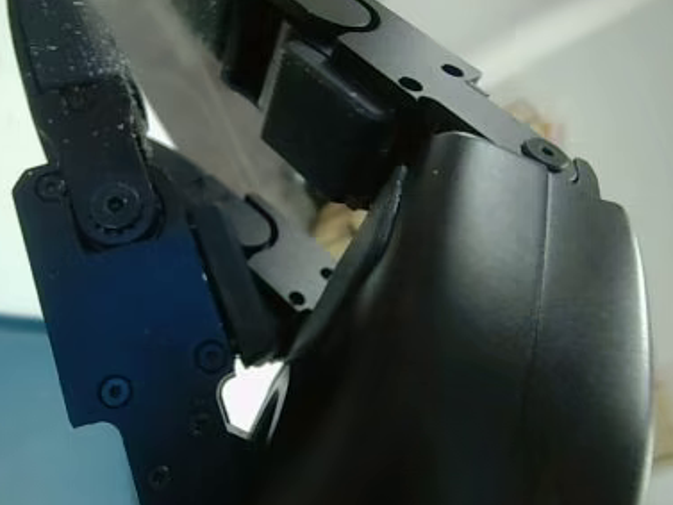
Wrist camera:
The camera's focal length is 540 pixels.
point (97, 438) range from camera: 33 cm
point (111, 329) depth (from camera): 7 cm
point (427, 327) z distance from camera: 6 cm
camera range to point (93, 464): 32 cm
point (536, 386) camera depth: 6 cm
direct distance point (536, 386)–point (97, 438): 35 cm
